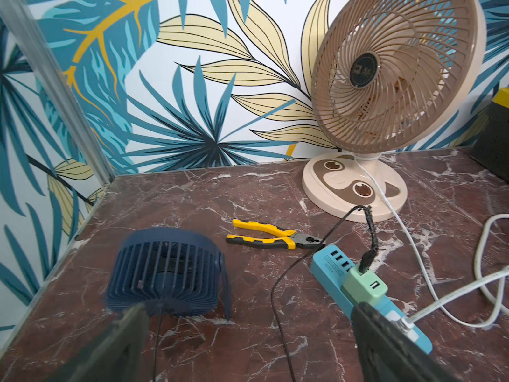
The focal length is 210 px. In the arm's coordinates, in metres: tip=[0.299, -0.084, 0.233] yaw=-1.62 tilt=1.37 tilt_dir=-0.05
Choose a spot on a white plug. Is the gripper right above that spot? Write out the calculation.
White plug: at (404, 322)
Where the gripper would land: below the picture
Error right in the picture ≈ 0.192 m
Error up in the picture ≈ 0.068 m
Picture right, in the arm's axes = (cos(yaw), sin(yaw)) = (cos(-1.62), sin(-1.62)) = (-0.049, -0.999)
Picture up, in the arm's axes = (-sin(yaw), cos(yaw)) = (0.999, -0.049)
Move = error right × picture right + error up × picture up = 0.192 × (-0.049, -0.999) + 0.068 × (0.999, -0.049) = (0.059, -0.195) m
Target = tip + move = (0.299, -0.084) + (0.059, -0.195) = (0.358, -0.279) m
Distance to move = √(0.059² + (-0.195)²) = 0.204 m
Lined up (within 0.02 m)? 0.204 ≥ 0.02, so no
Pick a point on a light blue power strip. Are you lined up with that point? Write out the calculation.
Light blue power strip: at (327, 264)
Where the gripper would land: below the picture
Error right in the picture ≈ 0.121 m
Error up in the picture ≈ 0.148 m
Picture right, in the arm's axes = (cos(yaw), sin(yaw)) = (cos(-1.62), sin(-1.62)) = (-0.049, -0.999)
Picture up, in the arm's axes = (-sin(yaw), cos(yaw)) = (0.999, -0.049)
Move = error right × picture right + error up × picture up = 0.121 × (-0.049, -0.999) + 0.148 × (0.999, -0.049) = (0.142, -0.128) m
Target = tip + move = (0.299, -0.084) + (0.142, -0.128) = (0.441, -0.212) m
Distance to move = √(0.142² + (-0.128)²) = 0.191 m
Lined up (within 0.02 m)? 0.191 ≥ 0.02, so no
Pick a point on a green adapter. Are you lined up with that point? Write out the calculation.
Green adapter: at (363, 286)
Where the gripper would land: below the picture
Error right in the picture ≈ 0.139 m
Error up in the picture ≈ 0.091 m
Picture right, in the arm's axes = (cos(yaw), sin(yaw)) = (cos(-1.62), sin(-1.62)) = (-0.049, -0.999)
Picture up, in the arm's axes = (-sin(yaw), cos(yaw)) = (0.999, -0.049)
Move = error right × picture right + error up × picture up = 0.139 × (-0.049, -0.999) + 0.091 × (0.999, -0.049) = (0.084, -0.143) m
Target = tip + move = (0.299, -0.084) + (0.084, -0.143) = (0.383, -0.227) m
Distance to move = √(0.084² + (-0.143)²) = 0.166 m
Lined up (within 0.02 m)? 0.166 ≥ 0.02, so no
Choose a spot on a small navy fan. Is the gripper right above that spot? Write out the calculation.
Small navy fan: at (168, 271)
Where the gripper would land: below the picture
Error right in the picture ≈ -0.085 m
Error up in the picture ≈ 0.086 m
Picture right, in the arm's axes = (cos(yaw), sin(yaw)) = (cos(-1.62), sin(-1.62)) = (-0.049, -0.999)
Picture up, in the arm's axes = (-sin(yaw), cos(yaw)) = (0.999, -0.049)
Move = error right × picture right + error up × picture up = -0.085 × (-0.049, -0.999) + 0.086 × (0.999, -0.049) = (0.090, 0.081) m
Target = tip + move = (0.299, -0.084) + (0.090, 0.081) = (0.389, -0.003) m
Distance to move = √(0.090² + 0.081²) = 0.121 m
Lined up (within 0.02 m)? 0.121 ≥ 0.02, so no
